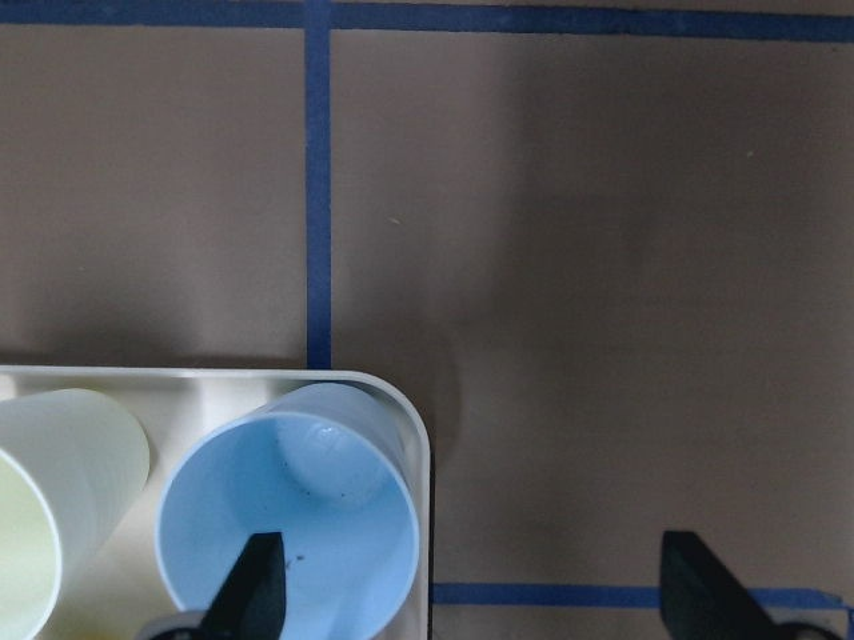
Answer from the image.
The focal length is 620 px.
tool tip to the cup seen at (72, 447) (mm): 137
